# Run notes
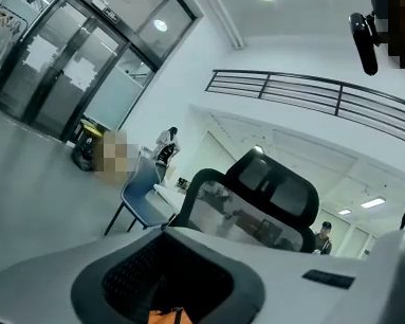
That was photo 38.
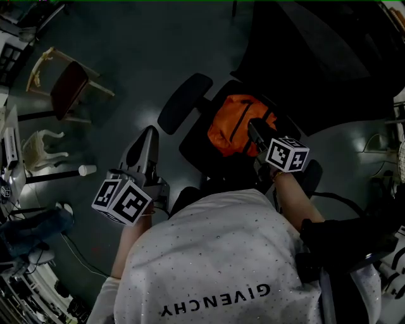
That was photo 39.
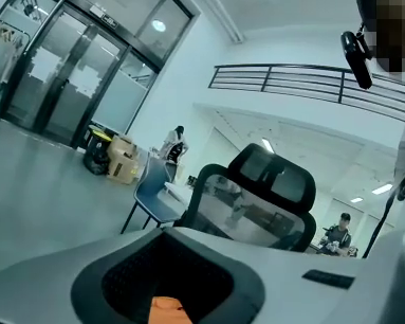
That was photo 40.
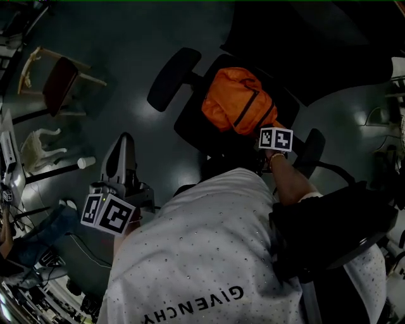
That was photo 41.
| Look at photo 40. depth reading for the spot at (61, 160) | 187 centimetres. |
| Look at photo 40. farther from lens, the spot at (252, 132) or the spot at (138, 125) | The spot at (252, 132). |
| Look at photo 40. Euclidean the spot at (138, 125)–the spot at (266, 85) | 291 centimetres. |
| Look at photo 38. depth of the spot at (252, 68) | 360 centimetres. |
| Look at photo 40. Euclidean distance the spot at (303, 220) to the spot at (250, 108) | 283 centimetres. |
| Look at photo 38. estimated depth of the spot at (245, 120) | 316 centimetres. |
